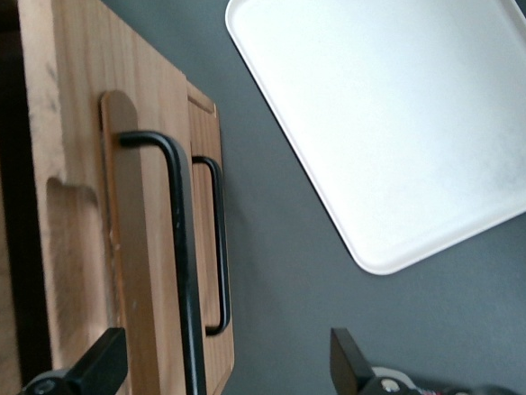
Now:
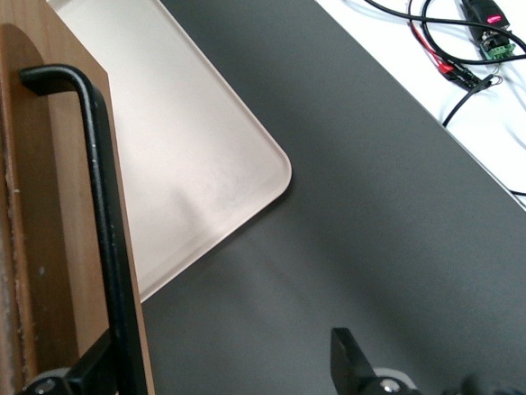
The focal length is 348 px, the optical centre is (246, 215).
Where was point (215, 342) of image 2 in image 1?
[464, 319]
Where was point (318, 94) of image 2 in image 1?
out of view
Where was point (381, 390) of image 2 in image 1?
on the gripper
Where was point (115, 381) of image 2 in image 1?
on the gripper
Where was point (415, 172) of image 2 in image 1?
out of view
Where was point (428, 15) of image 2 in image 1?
out of view
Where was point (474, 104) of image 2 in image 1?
out of view
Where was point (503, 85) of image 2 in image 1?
out of view
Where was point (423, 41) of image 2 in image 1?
out of view
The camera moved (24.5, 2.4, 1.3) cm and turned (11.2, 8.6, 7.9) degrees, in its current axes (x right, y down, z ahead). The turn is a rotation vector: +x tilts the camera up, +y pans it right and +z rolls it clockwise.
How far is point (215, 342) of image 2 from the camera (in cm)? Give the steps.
Match in image 1: (464, 319)
Lens distortion: small
Without the rotation = (464, 319) rotated by (-11.2, -8.6, -7.9) degrees = (425, 358)
Shift in x = 425 - 215 = 210 px
Pixels from centre = 425 - 246 = 179 px
Depth = (focal length × move right - pixels from centre × move ahead) / shift = (348 × 24.5 - 179 × 1.3) / 210 = (8526 - 232.7) / 210 = 8293.3 / 210 = 39.5 cm
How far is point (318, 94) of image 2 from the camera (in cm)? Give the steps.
Match in image 1: out of view, so can't triangulate
Depth ≈ 41.6 cm
